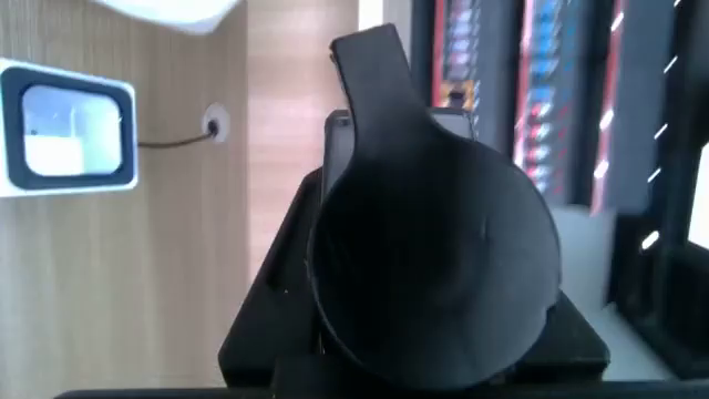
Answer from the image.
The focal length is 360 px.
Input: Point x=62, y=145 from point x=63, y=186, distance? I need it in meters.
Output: 0.037
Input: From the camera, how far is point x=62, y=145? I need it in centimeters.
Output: 32.1
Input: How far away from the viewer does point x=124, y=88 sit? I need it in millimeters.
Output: 373
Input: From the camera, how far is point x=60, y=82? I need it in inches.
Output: 12.2
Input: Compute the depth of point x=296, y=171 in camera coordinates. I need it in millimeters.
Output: 533
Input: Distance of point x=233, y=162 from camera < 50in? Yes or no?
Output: yes
